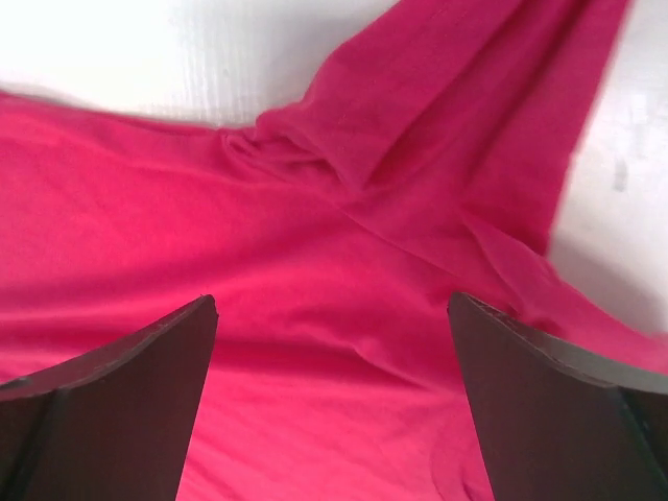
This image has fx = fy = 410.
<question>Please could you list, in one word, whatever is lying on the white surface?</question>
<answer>Fabric</answer>
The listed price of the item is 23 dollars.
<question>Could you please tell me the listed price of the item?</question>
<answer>The listed price is 23 dollars.</answer>
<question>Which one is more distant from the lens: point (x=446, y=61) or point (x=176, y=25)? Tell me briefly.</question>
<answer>Point (x=176, y=25) lies farther out.</answer>
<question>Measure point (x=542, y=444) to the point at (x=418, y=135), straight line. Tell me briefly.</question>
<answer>Around 13.2 centimeters, point to point.</answer>
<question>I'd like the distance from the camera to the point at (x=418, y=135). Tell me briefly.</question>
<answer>It's roughly 17.8 centimeters from the lens.</answer>
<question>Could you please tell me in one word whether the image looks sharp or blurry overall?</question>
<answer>Blurry</answer>
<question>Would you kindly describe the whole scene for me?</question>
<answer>A piece of bright pinkish-red fabric, possibly a garment, lies spread out with some folds on a white surface. Two dark gripper fingers reach into view from the lower left and lower right corners.</answer>
